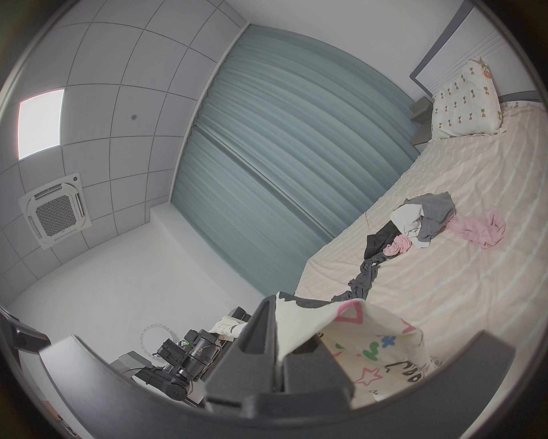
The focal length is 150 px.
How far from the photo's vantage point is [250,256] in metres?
2.251

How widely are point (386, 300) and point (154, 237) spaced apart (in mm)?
3320

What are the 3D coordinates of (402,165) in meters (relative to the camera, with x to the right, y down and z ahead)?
(1.258, -0.528, 1.106)

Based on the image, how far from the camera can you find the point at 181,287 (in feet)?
6.898

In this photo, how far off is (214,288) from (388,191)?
2.626 metres

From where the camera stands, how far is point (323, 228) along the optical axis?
1650mm

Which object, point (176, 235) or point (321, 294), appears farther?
point (176, 235)

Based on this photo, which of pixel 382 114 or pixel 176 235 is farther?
pixel 176 235

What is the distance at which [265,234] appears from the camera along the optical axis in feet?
6.569

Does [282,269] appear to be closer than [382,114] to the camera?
No

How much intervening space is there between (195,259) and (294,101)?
261.3 cm

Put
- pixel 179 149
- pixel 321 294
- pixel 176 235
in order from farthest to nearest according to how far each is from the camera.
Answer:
pixel 176 235, pixel 179 149, pixel 321 294

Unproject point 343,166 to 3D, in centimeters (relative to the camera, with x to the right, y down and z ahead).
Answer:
(70.6, -53.6, 135.6)

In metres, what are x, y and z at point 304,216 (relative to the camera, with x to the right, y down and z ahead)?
(0.361, -0.039, 1.701)

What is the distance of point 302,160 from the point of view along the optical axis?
4.908ft

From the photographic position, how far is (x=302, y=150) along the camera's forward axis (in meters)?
1.455

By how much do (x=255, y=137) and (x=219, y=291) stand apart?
2316 millimetres

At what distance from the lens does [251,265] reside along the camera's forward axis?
7.597ft

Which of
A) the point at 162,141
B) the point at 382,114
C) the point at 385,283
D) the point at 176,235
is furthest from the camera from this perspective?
the point at 176,235

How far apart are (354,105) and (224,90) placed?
1.613 meters

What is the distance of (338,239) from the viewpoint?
4.196 ft

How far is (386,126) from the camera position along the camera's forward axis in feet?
3.467

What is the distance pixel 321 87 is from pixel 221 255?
2.810 metres
